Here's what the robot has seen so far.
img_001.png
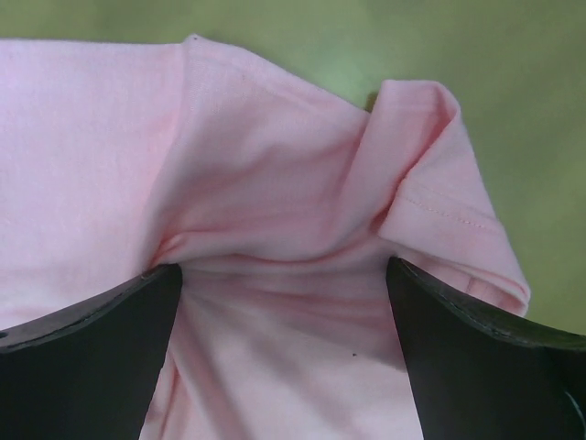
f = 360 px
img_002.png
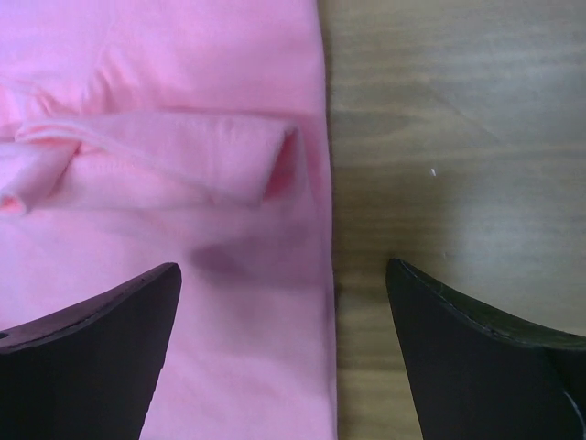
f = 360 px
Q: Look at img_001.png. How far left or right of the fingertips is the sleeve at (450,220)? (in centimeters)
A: 6.6 centimetres right, approximately.
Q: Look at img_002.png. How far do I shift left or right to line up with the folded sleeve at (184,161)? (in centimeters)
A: Just about 3.5 centimetres left.
